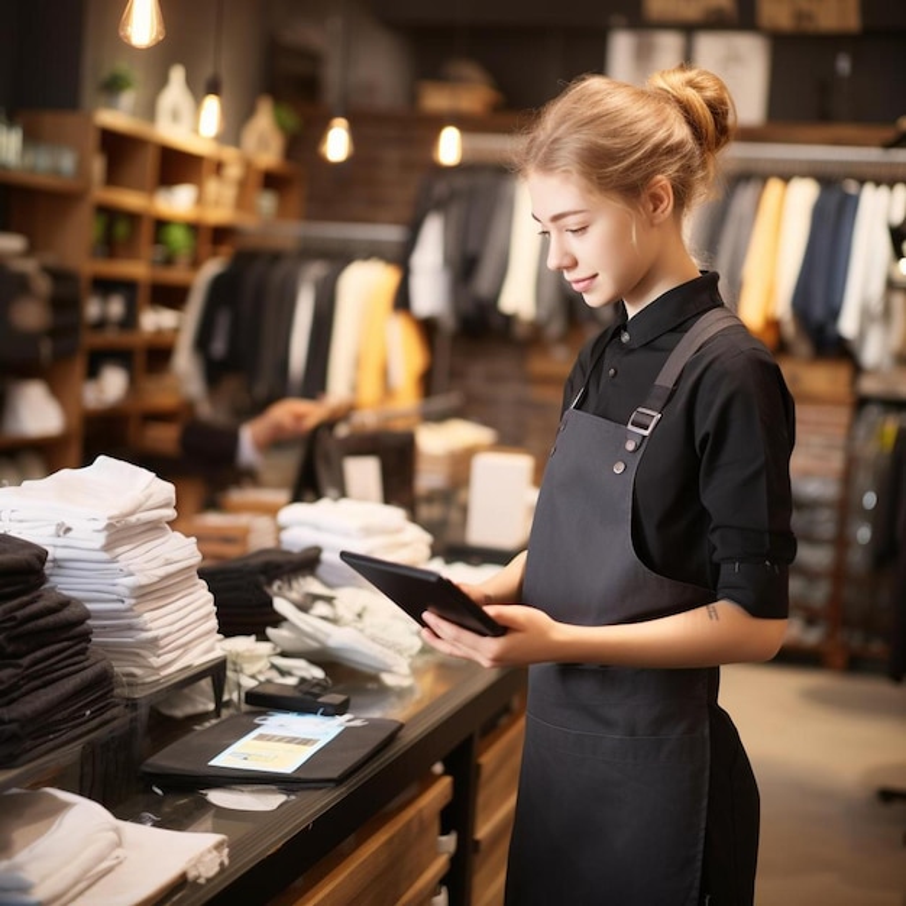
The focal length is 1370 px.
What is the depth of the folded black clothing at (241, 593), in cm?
249.2
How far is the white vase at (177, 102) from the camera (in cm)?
755.5
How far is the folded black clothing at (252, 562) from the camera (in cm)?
254.7
